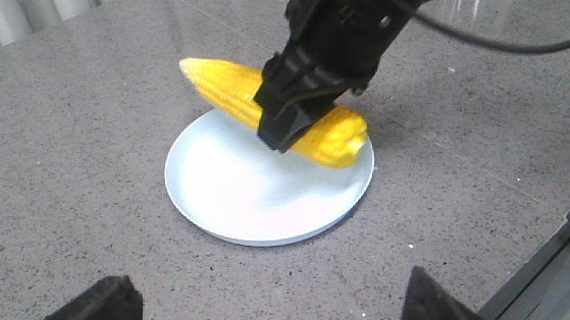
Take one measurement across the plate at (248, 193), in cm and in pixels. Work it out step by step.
Actual size ~ 17.1 cm
Opposite edges: (165, 164), (356, 202)
Size in pixels = sqrt((356 - 165)**2 + (202 - 164)**2) = 195 px
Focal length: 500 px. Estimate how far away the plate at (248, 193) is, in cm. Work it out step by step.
Distance from the camera = focal length * actual size / size in pixels = 500 * 17.1 / 195 = 43.8 cm
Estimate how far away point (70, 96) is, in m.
0.561
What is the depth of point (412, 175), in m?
0.433
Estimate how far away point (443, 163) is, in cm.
43.9
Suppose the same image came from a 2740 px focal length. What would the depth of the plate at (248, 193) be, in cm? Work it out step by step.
Distance from the camera = focal length * actual size / size in pixels = 2740 * 17.1 / 195 = 240.3 cm
